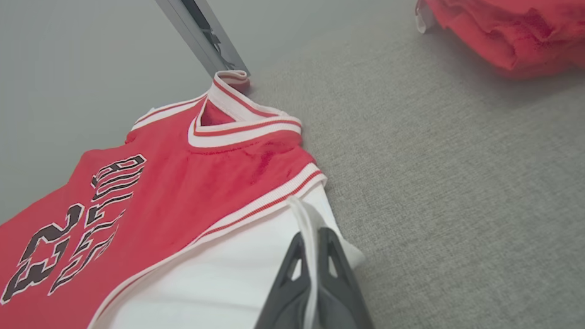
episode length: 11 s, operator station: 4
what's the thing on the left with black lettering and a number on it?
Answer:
It's a red sports jersey with white trim.
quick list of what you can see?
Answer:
red and white jersey, bunched red cloth, grey surface, metal bar, gripper fingers
Tell me how far it is between the spot at (26,4) and the spot located at (210,312). [metres] Return JSON.
Answer:
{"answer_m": 0.642}
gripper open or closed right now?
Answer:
It's closed, pinching a fold of white fabric.
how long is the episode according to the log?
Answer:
The episode is 11 s long.
How far back from the lens is the spot located at (210,312), in metres? Return JSON.
Answer:
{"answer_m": 0.126}
At what distance from the camera does the spot located at (538,212) appear, in metres? Return JSON.
Answer:
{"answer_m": 0.118}
